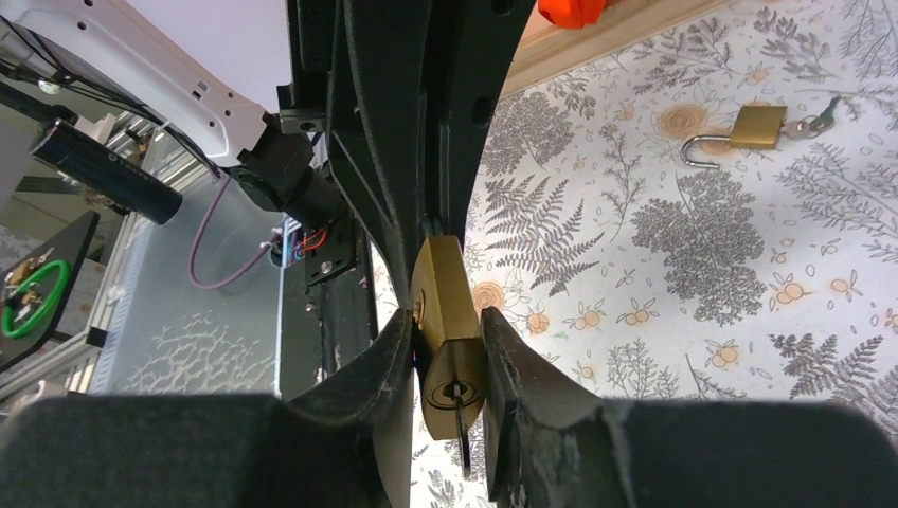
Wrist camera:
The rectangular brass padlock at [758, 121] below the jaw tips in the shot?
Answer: No.
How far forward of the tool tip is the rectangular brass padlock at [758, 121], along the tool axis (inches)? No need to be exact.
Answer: Close to 9 inches.
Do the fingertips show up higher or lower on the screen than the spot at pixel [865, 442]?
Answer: The fingertips are higher in the image.
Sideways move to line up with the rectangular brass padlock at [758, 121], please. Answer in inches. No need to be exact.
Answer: About 9 inches to the right.
